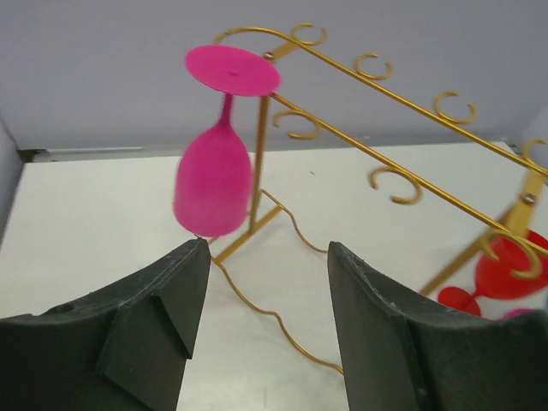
Distance from camera: which is greater, the surface at 418,397 or the surface at 296,162?
Answer: The surface at 296,162.
What's the distance to the surface at 110,330 from the camera position?
Answer: 6.5 centimetres.
How far is the surface at 39,158 from where the picture was taken?
Answer: 62.7 centimetres.
